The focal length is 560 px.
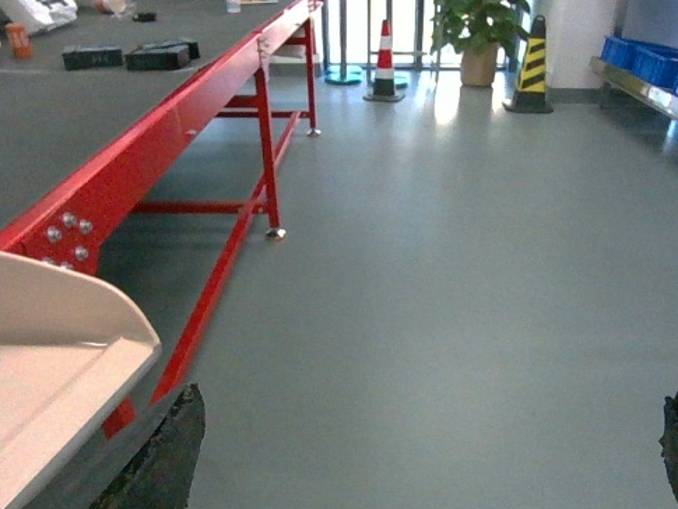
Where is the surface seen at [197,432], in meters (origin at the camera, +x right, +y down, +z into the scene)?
(-0.026, 0.033, 0.102)

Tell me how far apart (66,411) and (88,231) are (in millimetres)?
624

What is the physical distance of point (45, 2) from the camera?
192.5 cm

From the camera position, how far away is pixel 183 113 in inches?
46.34

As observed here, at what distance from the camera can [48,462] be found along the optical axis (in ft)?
0.71

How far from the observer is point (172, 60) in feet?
4.58

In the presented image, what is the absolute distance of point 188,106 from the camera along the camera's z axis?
47.19 inches

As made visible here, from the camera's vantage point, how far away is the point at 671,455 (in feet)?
0.29

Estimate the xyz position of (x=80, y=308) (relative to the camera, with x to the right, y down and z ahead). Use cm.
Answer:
(-12.3, 2.6, 27.5)

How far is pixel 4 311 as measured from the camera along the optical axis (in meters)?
0.28

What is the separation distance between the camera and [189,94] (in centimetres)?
121.4

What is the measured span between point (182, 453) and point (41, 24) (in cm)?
214.1

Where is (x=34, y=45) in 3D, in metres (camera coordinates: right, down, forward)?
(-0.901, -0.619, 1.743)

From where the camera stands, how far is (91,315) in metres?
0.28
